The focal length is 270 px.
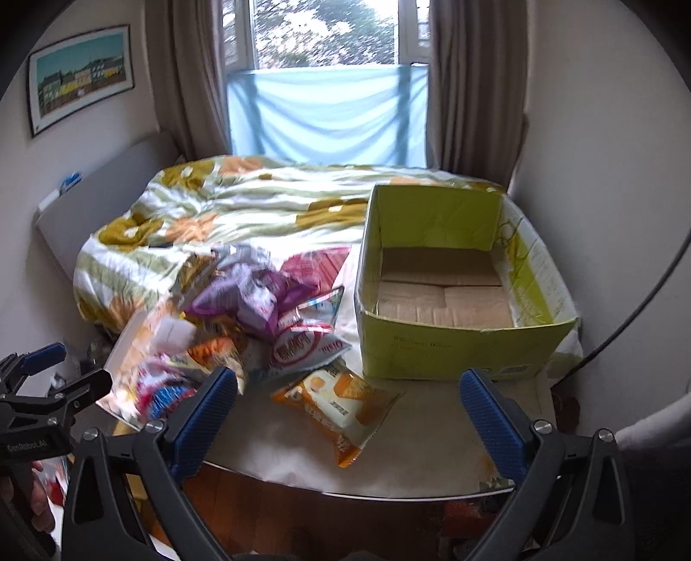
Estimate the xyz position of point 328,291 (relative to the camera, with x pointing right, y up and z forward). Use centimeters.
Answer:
(-2.2, 0.4, 34.9)

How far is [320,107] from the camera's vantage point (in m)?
1.253

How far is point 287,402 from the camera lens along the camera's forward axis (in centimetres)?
27.0

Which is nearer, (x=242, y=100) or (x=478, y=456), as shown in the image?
(x=478, y=456)

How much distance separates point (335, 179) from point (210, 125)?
882 millimetres

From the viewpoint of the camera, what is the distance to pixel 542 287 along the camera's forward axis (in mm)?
281

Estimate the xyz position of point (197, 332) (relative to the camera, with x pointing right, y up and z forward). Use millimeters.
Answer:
(-221, -58, 353)

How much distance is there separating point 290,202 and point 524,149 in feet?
4.111

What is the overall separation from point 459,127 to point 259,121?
115.3cm

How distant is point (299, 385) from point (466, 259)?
36.2 cm

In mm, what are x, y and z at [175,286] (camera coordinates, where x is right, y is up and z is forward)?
(-308, 13, 414)

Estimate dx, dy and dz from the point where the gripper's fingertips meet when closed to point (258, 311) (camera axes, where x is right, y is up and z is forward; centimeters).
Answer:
(-9.5, 1.7, 15.0)

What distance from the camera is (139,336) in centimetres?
34.8

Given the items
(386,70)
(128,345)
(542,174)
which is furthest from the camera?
(386,70)

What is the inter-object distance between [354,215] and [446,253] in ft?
1.555

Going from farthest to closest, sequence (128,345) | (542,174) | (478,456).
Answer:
1. (542,174)
2. (128,345)
3. (478,456)

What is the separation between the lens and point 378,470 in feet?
0.785

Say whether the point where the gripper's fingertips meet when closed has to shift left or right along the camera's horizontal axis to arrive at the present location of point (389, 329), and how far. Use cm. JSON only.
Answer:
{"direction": "right", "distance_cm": 3.8}

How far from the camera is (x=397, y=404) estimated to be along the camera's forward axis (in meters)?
0.288

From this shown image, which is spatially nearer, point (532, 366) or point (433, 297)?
point (532, 366)

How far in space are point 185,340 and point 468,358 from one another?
378mm

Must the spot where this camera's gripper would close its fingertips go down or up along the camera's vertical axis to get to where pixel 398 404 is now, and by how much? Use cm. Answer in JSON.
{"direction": "down", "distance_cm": 9.3}

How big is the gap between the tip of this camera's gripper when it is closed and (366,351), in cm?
15.2

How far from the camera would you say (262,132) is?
137.2 cm

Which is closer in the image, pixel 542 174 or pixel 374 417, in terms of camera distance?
pixel 374 417

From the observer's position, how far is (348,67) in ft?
3.510

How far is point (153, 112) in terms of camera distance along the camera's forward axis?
3.366 ft
